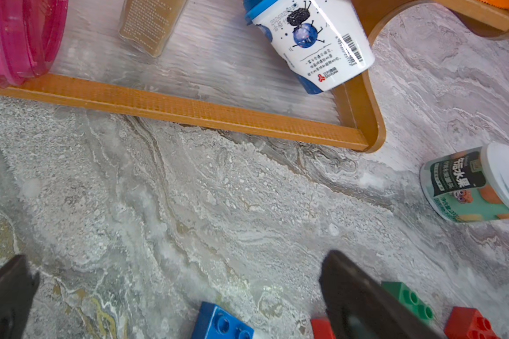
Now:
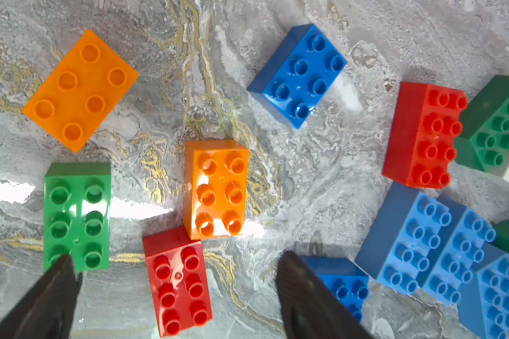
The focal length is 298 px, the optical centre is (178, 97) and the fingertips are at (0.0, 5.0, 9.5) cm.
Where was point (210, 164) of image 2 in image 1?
out of view
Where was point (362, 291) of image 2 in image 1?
out of view
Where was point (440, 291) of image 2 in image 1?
out of view
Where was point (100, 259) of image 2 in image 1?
out of view
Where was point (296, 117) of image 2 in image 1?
out of view
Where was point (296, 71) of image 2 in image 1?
out of view
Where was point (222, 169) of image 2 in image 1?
out of view
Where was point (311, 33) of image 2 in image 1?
[215, 315]
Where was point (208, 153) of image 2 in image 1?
out of view
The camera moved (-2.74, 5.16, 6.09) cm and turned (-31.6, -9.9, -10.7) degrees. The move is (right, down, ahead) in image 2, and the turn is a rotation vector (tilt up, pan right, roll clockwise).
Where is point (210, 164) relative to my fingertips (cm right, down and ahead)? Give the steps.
Same point in image 1: out of view, so can't triangulate
Estimated depth ~ 16.1 cm
Right of the camera ~ 1.7 cm
Down from the camera ~ 3.4 cm
From the fingertips = (right, down, depth) - fingertips = (1.7, 3.4, 16.1) - (0.0, 5.0, 9.5) = (1.7, -1.6, 6.6) cm
If I closed now, would that point be between the fingertips? no
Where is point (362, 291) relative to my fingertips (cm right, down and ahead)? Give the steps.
Same point in image 1: out of view, so can't triangulate
Estimated depth ~ 19.4 cm
Right of the camera ~ 12.0 cm
Down from the camera ~ 11.8 cm
From the fingertips = (right, down, depth) - fingertips = (12.0, 11.8, 19.4) - (0.0, 5.0, 9.5) = (12.0, 6.8, 9.9) cm
If I closed now, would that point be between the fingertips? no
